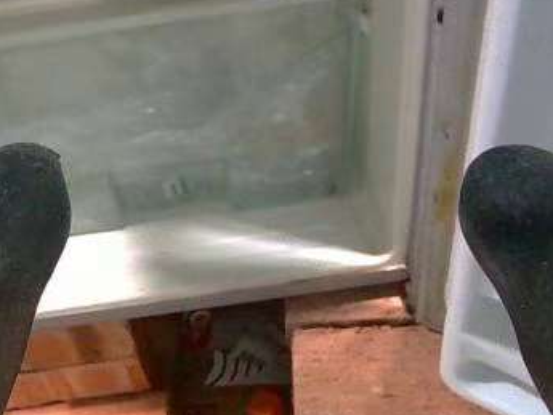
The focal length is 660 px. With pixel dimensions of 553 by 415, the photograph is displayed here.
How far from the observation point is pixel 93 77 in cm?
51.4

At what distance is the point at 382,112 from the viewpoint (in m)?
0.535

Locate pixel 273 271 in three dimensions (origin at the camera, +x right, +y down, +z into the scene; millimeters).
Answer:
(-4, 57, 592)

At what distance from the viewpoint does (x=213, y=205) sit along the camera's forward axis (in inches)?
25.09

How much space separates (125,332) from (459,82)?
0.411 m

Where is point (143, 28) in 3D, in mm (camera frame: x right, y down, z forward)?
(-104, -140, 487)

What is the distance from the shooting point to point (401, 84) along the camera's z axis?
1.530ft

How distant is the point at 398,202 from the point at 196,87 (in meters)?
0.192

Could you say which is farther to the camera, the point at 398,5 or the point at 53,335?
the point at 53,335

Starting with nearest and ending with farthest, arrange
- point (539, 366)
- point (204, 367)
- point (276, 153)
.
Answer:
point (539, 366) < point (276, 153) < point (204, 367)

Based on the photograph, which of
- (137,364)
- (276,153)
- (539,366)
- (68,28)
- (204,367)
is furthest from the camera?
(204,367)

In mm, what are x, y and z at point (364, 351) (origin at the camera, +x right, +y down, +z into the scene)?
(76, 125, 591)

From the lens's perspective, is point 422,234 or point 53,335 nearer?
point 422,234

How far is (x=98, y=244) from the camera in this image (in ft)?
2.050

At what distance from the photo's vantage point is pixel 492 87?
0.296 m

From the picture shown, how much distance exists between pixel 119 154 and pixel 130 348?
0.681 feet

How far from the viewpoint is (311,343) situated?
0.602 metres

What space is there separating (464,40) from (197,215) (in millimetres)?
343

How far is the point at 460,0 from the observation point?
35.8 centimetres

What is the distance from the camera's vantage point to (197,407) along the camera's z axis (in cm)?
77.1

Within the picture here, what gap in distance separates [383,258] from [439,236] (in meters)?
0.111

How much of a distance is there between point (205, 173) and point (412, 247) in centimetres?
19.9
